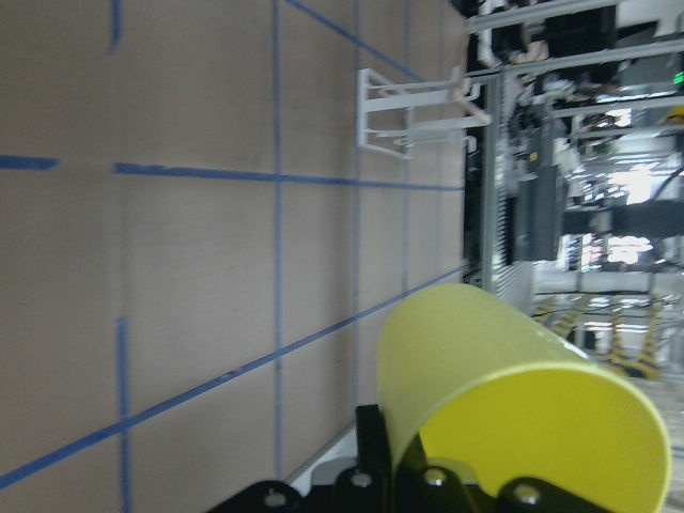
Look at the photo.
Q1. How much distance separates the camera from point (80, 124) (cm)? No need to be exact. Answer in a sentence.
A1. The depth of point (80, 124) is 42 cm.

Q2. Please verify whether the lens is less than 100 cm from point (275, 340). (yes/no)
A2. Yes.

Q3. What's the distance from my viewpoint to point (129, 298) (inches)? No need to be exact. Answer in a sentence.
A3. The depth of point (129, 298) is 18 in.

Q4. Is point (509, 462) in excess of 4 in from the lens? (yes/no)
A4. Yes.

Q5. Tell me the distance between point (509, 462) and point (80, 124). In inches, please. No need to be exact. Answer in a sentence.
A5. The distance from point (509, 462) to point (80, 124) is 16 in.

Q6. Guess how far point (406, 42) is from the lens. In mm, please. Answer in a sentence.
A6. From where the picture was taken, point (406, 42) is about 1056 mm away.

